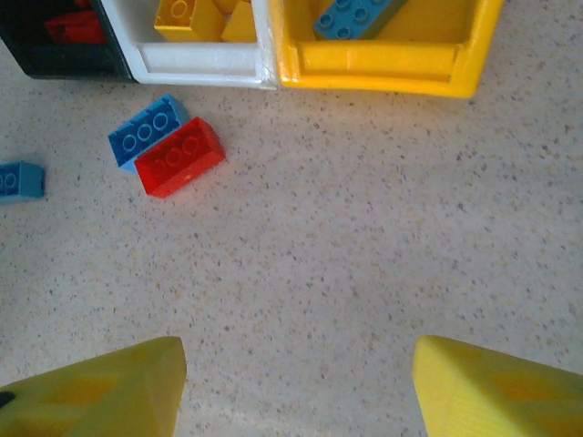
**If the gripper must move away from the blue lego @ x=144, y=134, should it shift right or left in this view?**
right

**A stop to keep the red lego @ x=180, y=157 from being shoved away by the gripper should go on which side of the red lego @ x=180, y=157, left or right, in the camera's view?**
left

